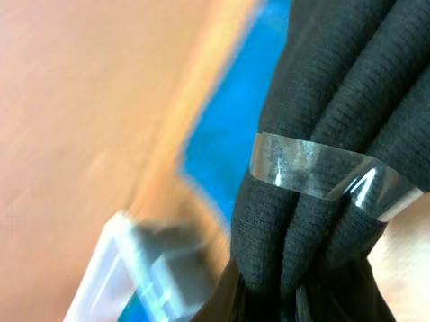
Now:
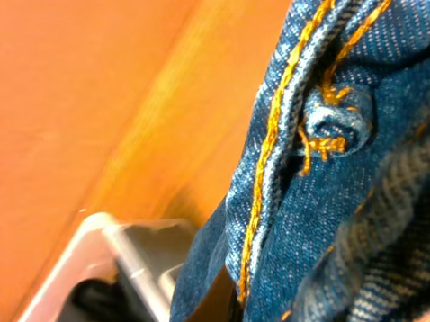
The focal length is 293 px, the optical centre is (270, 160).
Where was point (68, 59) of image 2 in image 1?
[99, 106]
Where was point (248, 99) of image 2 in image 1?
hidden
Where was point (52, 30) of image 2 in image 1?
[85, 89]
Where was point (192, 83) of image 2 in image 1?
[188, 113]
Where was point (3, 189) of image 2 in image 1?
[70, 195]
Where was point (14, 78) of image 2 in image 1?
[66, 124]
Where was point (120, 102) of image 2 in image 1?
[143, 129]
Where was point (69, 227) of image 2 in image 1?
hidden
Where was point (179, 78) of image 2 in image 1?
[180, 110]
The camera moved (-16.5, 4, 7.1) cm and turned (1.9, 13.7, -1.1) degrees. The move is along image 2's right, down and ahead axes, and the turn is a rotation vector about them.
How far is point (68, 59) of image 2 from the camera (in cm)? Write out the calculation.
In image 1: (99, 106)
Lens distortion: small
With the camera's turn undone = (99, 106) rotated by (-1.9, -13.7, 1.1) degrees = (-10, 102)
Parallax in x = -10 − 68 = -78 px
Pixels from centre = -10 − 270 = -280 px
Depth = (focal length × move right − pixels from centre × move ahead) / parallax = (293 × (-16.5) − (-280) × 7.1) / (-78) = (-4834.5 − (-1988)) / (-78) = -2846.5 / (-78) = 36.5 cm
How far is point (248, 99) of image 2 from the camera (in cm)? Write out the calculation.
In image 1: hidden, so can't triangulate
Depth ≈ 38.9 cm
